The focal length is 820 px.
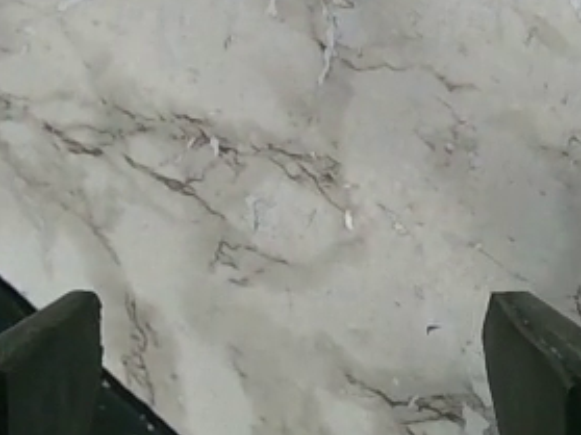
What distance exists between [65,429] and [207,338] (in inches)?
6.31

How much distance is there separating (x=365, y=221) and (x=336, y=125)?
0.103 ft

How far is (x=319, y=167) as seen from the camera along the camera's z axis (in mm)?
262

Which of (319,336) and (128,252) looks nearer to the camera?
(319,336)

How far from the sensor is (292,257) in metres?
0.27

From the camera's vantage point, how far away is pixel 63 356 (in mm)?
128

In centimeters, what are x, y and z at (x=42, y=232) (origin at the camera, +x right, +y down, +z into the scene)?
(-9.6, 0.6, 32.3)

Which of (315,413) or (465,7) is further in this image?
(315,413)

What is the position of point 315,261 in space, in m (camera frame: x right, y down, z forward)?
(0.008, 0.014, 0.266)

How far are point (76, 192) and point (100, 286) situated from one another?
0.04 metres

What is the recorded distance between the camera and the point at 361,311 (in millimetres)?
260

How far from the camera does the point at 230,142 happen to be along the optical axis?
0.28m

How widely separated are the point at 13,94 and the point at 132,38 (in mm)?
62

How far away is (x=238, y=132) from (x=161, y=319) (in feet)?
0.24

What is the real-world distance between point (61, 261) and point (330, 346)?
11.6 cm

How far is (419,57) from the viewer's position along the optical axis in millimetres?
243

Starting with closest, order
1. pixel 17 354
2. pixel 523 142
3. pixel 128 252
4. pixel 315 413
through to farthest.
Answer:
pixel 17 354, pixel 523 142, pixel 315 413, pixel 128 252

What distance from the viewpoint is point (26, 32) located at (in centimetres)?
31.8

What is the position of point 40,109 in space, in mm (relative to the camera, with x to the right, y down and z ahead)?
(-95, -42, 318)

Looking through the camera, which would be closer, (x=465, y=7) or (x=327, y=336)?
(x=465, y=7)

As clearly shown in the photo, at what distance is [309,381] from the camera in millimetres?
271

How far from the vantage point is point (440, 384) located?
249 mm

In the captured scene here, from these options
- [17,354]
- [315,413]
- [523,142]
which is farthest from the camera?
[315,413]
